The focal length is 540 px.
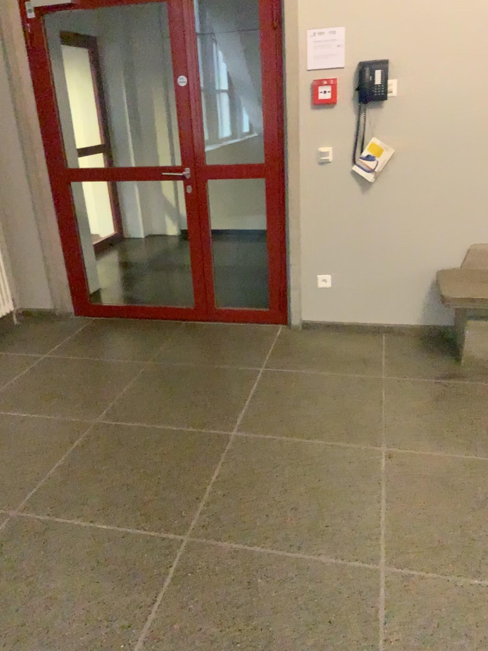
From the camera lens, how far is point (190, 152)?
11.6 ft

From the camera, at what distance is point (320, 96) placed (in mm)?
3152

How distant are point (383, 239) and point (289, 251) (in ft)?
2.00

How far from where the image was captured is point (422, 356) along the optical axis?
10.6 ft

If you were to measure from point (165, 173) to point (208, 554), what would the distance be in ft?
8.48

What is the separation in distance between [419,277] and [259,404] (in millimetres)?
1380

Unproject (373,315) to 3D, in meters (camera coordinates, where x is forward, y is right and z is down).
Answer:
(3.59, 0.87, -0.02)

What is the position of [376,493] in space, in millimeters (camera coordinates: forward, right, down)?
(2133, 525, 689)

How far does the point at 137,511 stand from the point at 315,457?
0.79 m

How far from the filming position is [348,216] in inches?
133

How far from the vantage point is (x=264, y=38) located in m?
3.18

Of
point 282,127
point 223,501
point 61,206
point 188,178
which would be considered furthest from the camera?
point 61,206

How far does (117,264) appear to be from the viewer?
4926mm

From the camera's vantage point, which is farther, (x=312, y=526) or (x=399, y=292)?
(x=399, y=292)

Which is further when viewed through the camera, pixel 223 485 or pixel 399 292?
pixel 399 292

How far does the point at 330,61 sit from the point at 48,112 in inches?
75.0

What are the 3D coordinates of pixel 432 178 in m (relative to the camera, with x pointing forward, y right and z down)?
(3.17, 1.11, -0.82)

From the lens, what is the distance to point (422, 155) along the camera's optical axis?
10.3 feet

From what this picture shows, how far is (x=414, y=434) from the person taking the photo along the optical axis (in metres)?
2.49

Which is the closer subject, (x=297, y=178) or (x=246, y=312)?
(x=297, y=178)

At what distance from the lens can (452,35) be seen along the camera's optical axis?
9.48ft

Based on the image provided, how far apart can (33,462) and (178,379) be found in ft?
3.11

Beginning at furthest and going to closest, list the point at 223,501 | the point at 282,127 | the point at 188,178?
the point at 188,178 → the point at 282,127 → the point at 223,501
